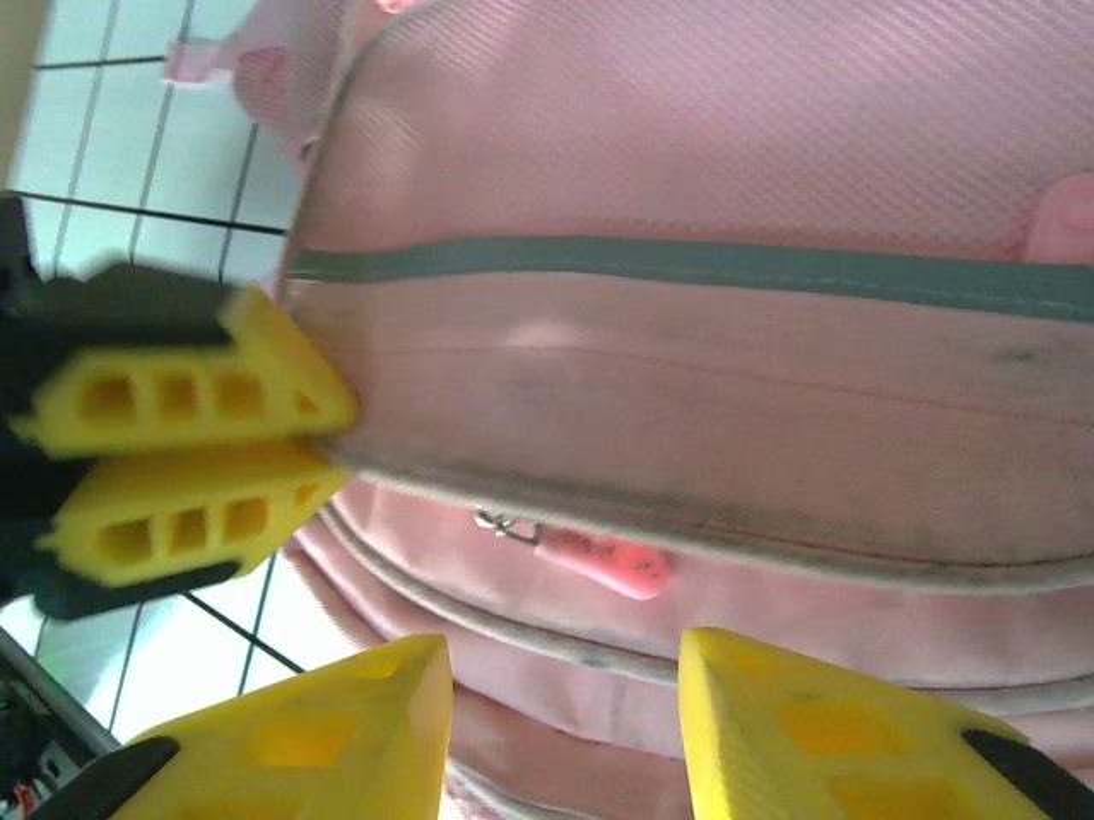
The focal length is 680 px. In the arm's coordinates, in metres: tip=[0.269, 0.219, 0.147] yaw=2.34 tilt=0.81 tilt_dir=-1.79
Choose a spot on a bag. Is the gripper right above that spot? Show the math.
Bag: at (689, 281)
Where the gripper would land: (708, 618)
Gap right in the picture: about 0.007 m, after correcting for the viewing angle (in raw pixels, the point is left of the landing spot)
Gap up in the picture: about 0.069 m
Picture right, in the arm's axes = (cos(yaw), sin(yaw)) = (cos(2.34), sin(2.34)) = (-0.696, 0.718)
Picture up, in the arm's axes = (-sin(yaw), cos(yaw)) = (-0.718, -0.696)
Move = gap right * picture right + gap up * picture up = 0.007 * (-0.696, 0.718) + 0.069 * (-0.718, -0.696) = (-0.054, -0.043) m
New position = tip + move = (0.269, 0.219) + (-0.054, -0.043) = (0.215, 0.176) m
Distance to move = sqrt((-0.054)^2 + (-0.043)^2) = 0.069 m
Lined up (within 0.02 m)? 0.069 >= 0.02, so no
